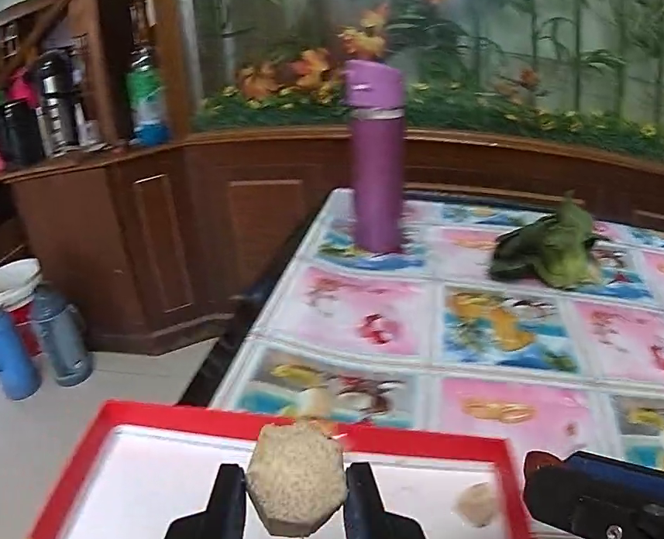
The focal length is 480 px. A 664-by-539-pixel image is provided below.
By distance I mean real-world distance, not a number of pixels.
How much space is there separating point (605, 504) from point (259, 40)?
4.777 ft

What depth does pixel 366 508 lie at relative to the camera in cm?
9.2

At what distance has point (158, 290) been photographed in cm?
154.6

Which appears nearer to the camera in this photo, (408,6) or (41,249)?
(408,6)

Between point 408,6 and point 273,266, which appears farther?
point 408,6

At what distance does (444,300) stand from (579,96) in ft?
3.87

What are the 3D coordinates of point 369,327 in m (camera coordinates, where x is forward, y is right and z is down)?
(0.429, 0.034, 0.052)

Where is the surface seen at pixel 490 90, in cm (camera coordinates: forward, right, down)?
(130.2, 47.0, -54.8)

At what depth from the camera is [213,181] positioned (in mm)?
1443

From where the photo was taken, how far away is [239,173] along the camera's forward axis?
1423 mm

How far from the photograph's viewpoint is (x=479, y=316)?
1.456 ft

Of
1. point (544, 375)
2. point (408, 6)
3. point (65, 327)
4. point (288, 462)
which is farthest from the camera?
point (65, 327)

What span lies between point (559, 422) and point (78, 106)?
66.92 inches

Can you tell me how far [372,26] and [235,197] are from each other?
669 mm

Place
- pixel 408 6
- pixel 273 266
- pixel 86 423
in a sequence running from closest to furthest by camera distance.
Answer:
pixel 273 266 → pixel 408 6 → pixel 86 423

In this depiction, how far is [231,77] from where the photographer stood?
1379mm

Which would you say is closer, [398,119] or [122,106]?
[398,119]

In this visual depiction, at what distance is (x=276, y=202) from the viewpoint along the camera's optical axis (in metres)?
1.45

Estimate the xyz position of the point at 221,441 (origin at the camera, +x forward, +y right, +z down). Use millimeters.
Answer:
(283, -70, 108)

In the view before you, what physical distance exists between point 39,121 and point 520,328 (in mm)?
1636

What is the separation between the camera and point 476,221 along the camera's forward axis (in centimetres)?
64.8

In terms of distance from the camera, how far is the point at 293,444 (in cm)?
11.0

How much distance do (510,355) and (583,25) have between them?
51.07 inches
